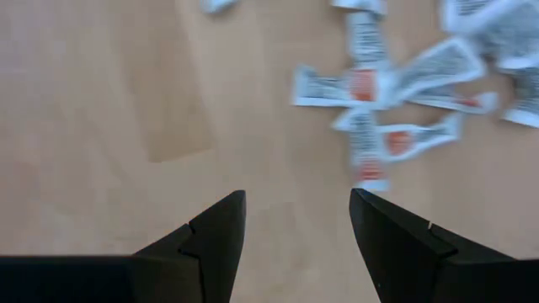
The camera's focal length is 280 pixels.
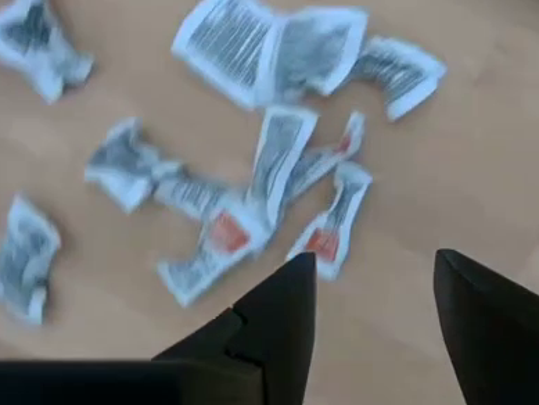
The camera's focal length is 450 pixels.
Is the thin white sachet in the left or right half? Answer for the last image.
left
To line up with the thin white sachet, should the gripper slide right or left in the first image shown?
right
